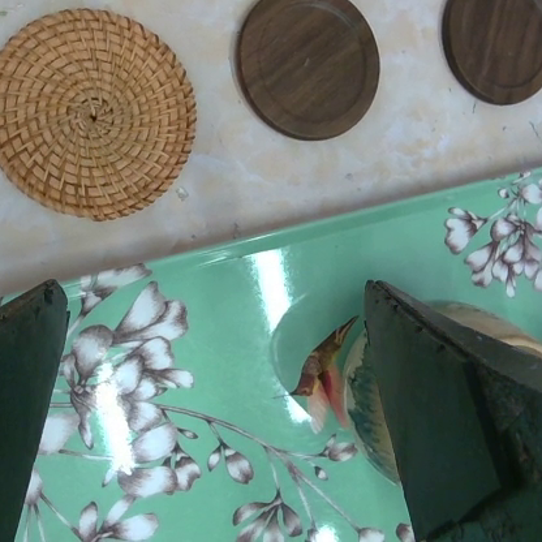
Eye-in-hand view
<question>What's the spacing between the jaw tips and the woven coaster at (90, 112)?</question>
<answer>My estimate: 151 millimeters.</answer>
